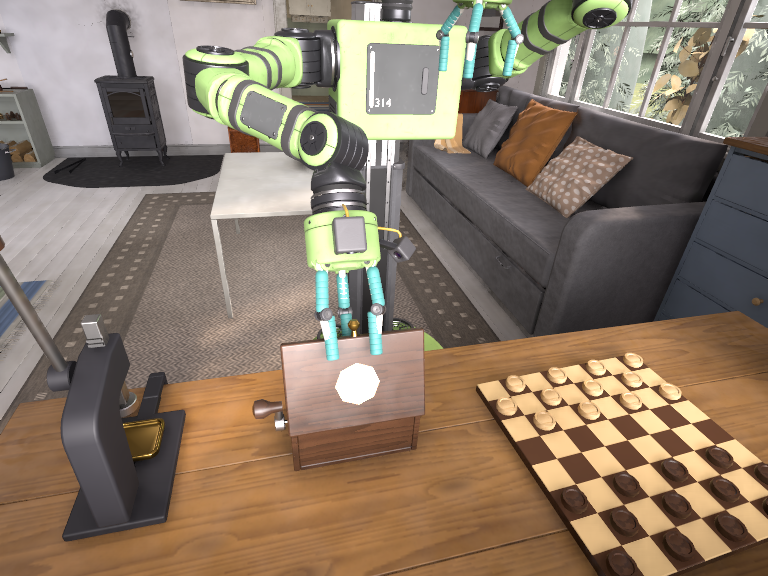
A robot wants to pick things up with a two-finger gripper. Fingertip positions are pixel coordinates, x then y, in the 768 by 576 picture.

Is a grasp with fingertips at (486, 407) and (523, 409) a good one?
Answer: Yes

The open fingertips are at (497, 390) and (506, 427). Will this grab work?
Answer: Yes

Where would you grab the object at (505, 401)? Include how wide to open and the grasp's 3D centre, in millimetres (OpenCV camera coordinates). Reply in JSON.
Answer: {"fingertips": [[487, 402], [524, 414]], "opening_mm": 52, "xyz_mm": [175, 173, 625]}

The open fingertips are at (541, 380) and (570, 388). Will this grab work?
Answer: No

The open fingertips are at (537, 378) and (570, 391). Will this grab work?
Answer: No

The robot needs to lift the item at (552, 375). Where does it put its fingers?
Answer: [[539, 371], [573, 383]]

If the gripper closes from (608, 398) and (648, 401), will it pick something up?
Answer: Yes

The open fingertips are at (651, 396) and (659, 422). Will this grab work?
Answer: No

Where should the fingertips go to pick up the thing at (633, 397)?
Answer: [[612, 394], [649, 411]]

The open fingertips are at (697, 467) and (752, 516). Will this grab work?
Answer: Yes

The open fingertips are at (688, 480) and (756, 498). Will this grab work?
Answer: No

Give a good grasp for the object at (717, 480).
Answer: [[699, 475], [748, 507]]

